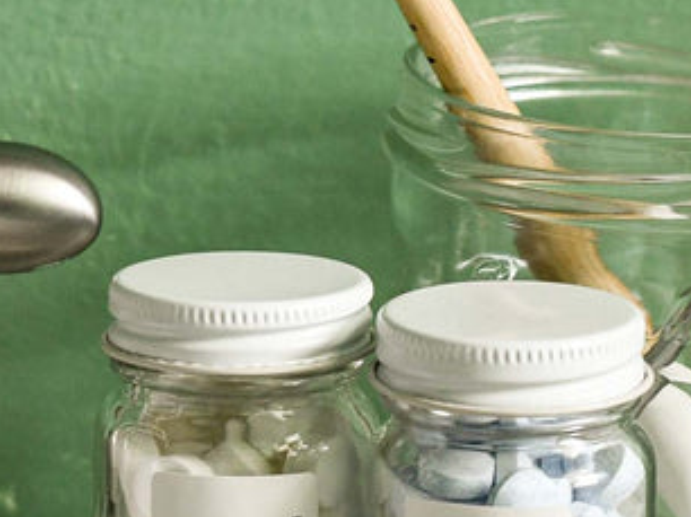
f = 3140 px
<question>How much length does the white bottle cap at (513, 346) have?</question>
<answer>Lengthwise, the white bottle cap at (513, 346) comes in at around 0.04 m.</answer>
<question>Estimate the real-world distance between the white bottle cap at (513, 346) and the clear glass jar at (665, 238).</question>
<answer>In the real scene, the white bottle cap at (513, 346) and the clear glass jar at (665, 238) are separated by 0.07 m, point to point.</answer>
<question>Estimate the camera's range to the clear glass jar at (665, 238).</question>
<answer>Measured from the camera, the clear glass jar at (665, 238) is 0.51 m away.</answer>
<question>Guess how far the white bottle cap at (513, 346) is from the lens.</question>
<answer>The distance between the lens and the white bottle cap at (513, 346) is 0.45 m.</answer>
